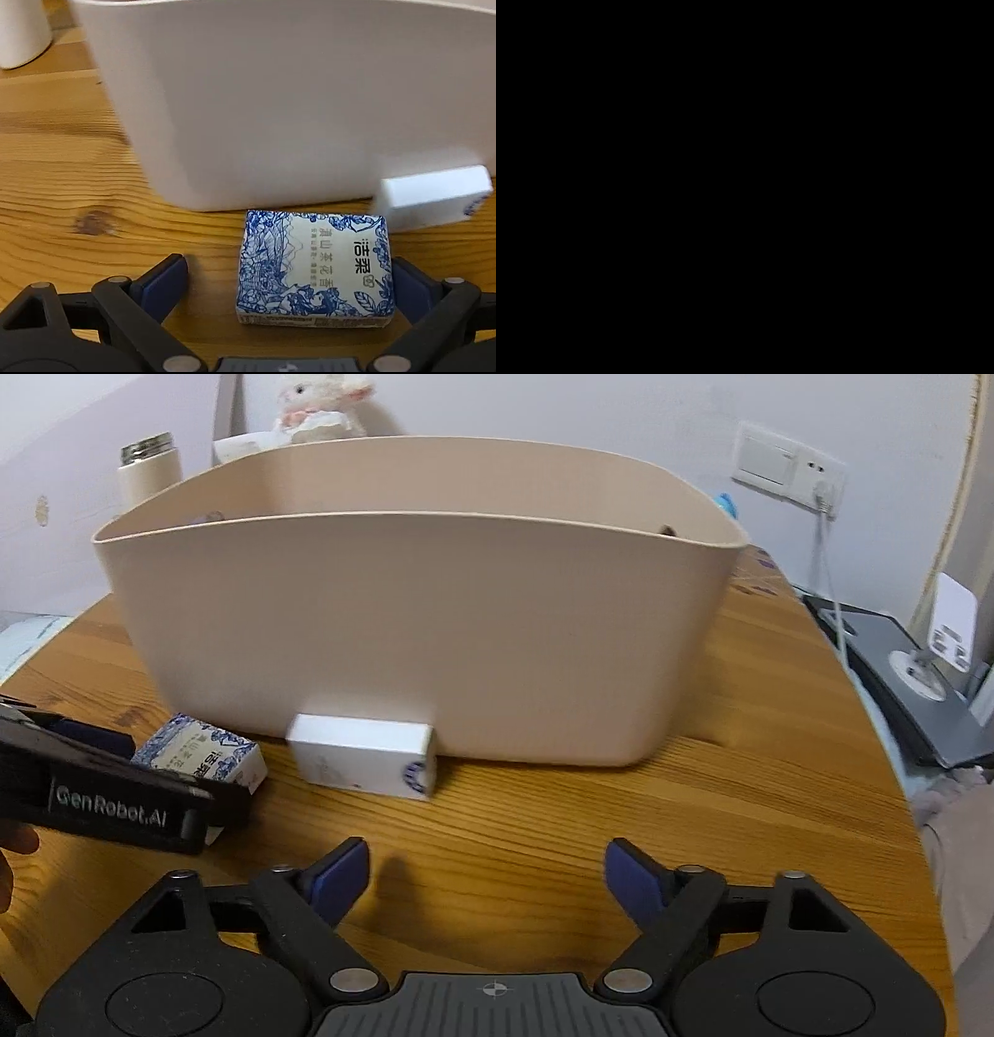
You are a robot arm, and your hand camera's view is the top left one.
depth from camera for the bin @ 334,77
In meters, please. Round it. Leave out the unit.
0.10
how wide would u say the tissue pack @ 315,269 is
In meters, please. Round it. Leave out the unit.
0.06
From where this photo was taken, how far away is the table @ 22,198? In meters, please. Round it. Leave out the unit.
0.17
